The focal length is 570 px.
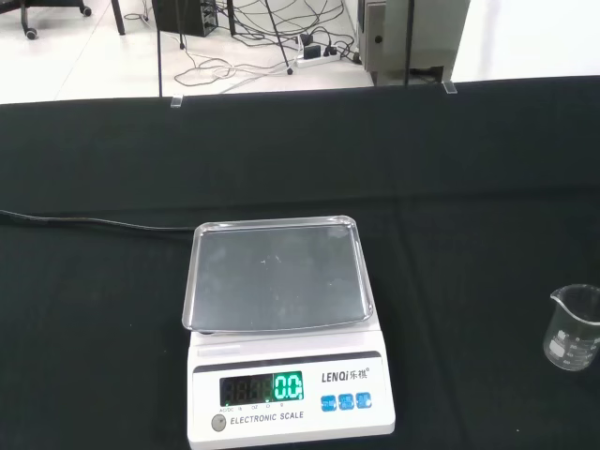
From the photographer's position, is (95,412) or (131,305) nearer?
(95,412)

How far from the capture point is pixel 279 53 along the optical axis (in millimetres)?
2883

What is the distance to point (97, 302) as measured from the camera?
2.185 feet

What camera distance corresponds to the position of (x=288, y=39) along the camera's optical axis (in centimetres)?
300.4

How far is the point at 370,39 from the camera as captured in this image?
2.36 meters

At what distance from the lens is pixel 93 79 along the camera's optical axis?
269.9 cm

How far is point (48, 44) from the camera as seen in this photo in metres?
3.00

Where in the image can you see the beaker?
[574, 326]

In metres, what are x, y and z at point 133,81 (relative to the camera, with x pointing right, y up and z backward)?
(-0.785, 0.674, -2.677)

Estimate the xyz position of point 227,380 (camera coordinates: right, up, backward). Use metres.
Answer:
(-0.070, -0.143, -0.531)

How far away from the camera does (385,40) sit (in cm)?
234.3

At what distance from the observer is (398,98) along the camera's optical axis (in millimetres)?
1023

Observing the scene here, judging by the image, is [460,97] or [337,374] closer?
[337,374]

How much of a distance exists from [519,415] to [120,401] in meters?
0.39

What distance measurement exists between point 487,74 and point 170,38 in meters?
1.82

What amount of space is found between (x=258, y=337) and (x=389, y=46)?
2032mm

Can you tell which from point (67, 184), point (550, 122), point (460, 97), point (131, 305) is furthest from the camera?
point (460, 97)

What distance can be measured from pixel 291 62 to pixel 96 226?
221.0 centimetres
